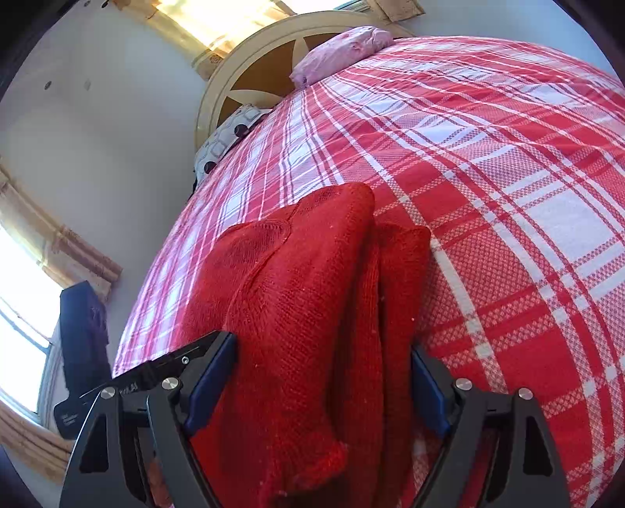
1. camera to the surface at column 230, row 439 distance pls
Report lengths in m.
0.087m
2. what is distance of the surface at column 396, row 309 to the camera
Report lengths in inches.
4.1in
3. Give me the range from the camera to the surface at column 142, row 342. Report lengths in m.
0.410m
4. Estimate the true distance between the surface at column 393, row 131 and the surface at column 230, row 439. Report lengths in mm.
313mm
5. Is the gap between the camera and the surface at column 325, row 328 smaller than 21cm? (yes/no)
yes
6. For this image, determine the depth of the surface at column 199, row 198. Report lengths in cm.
84.6cm
